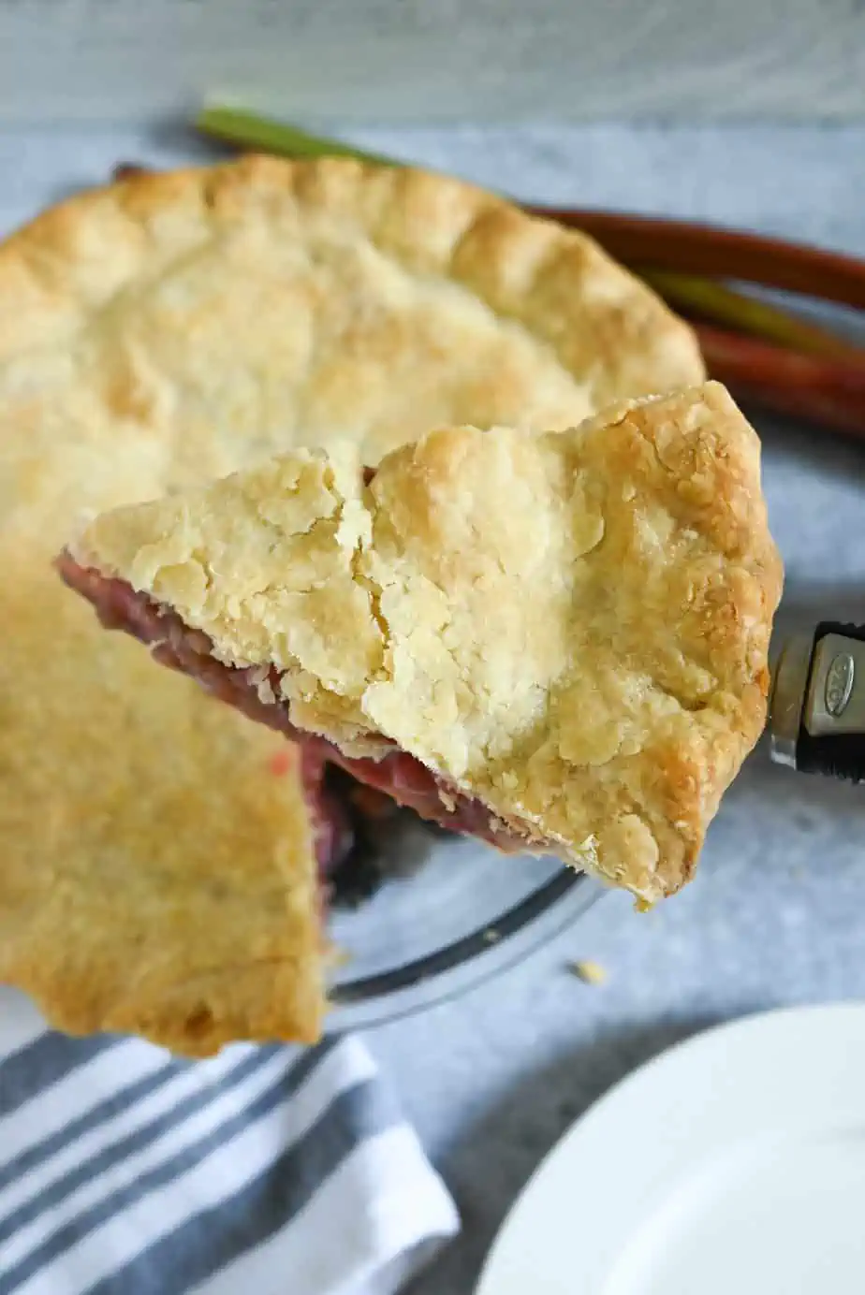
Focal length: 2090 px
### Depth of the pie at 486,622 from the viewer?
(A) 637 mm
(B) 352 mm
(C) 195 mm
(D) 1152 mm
(B)

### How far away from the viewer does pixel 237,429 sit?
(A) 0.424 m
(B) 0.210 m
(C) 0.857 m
(A)

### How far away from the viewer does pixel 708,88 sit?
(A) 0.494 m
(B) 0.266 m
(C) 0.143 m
(A)

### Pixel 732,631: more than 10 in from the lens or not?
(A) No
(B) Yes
(B)

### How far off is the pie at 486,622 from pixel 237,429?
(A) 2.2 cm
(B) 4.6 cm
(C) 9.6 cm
(C)

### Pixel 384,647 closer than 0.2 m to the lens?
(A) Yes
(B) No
(B)

